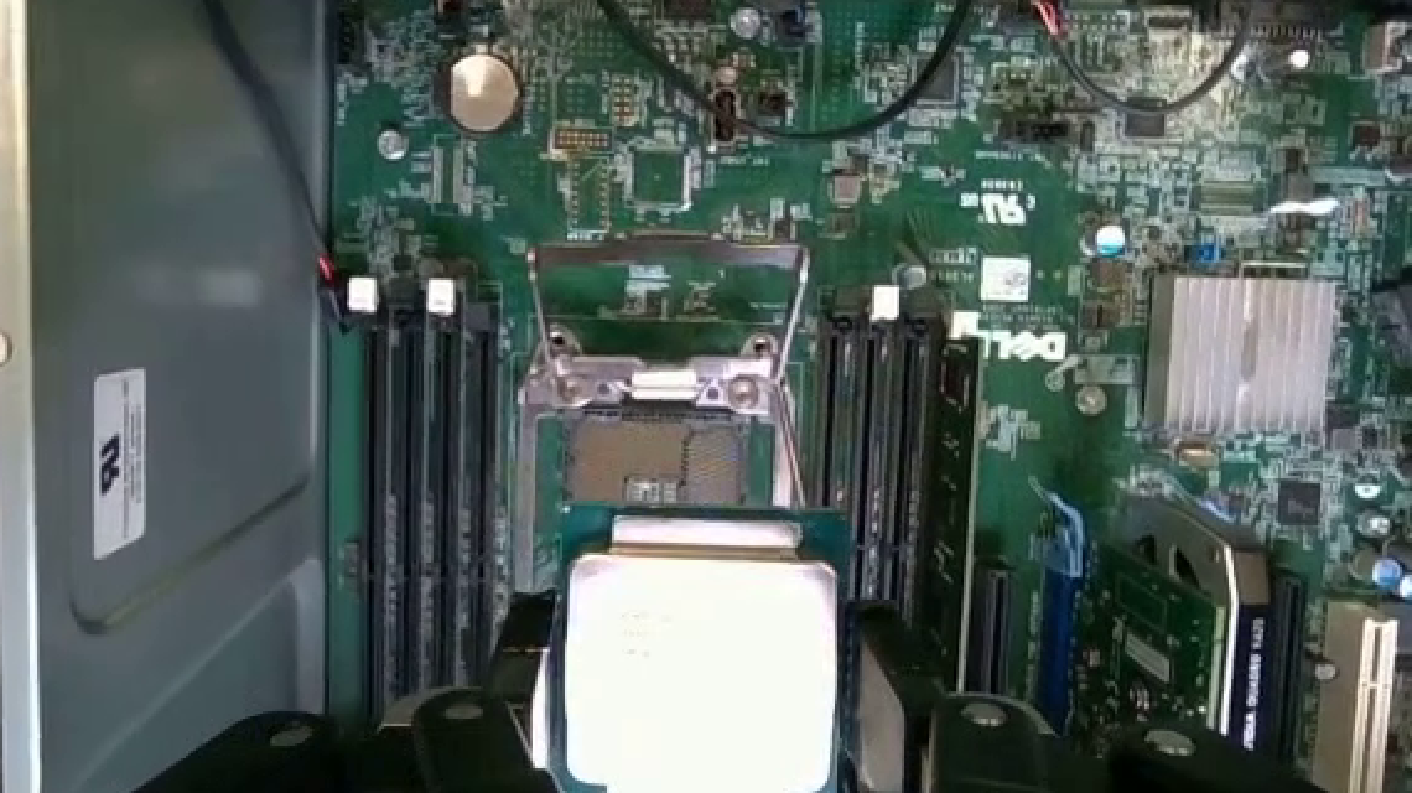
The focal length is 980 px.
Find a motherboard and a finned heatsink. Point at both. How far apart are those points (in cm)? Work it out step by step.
Motherboard: pixel (1071, 353), depth ≈ 26.9 cm
Finned heatsink: pixel (1242, 345), depth ≈ 25.7 cm
Gap across the image ≈ 4.1 cm
Depth gap = 26.9 - 25.7 = 1.2 cm
Total distance = √(gap across the image² + depth gap²) = √(4.1² + 1.2²) = 4.3 cm
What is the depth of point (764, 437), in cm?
27.0
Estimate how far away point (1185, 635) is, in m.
0.21
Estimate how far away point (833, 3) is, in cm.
26.1
